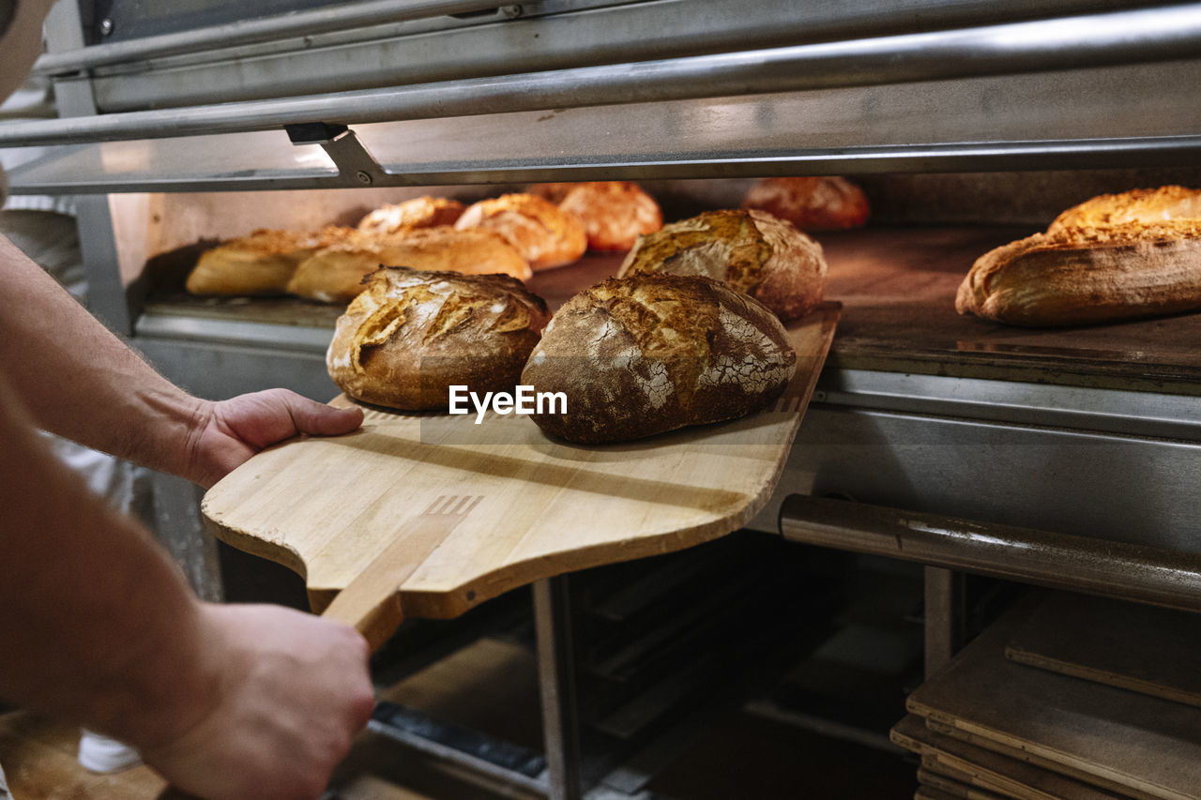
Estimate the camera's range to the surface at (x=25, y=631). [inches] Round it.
29in.

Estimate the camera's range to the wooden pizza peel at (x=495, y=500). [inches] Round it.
40in.

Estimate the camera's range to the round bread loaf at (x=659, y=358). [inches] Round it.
43in.

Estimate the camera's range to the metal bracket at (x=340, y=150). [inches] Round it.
48in.

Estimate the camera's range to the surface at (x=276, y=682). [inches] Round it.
32in.

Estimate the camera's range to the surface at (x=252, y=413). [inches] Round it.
47in.

